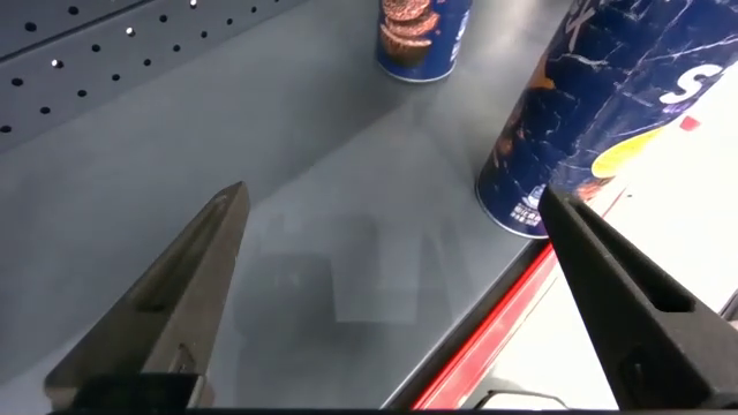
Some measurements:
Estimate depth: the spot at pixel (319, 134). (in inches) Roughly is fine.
~11 in.
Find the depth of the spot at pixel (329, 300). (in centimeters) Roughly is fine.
~21 cm.
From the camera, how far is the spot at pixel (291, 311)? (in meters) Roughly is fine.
~0.21 m.
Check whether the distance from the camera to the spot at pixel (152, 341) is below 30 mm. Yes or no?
No.
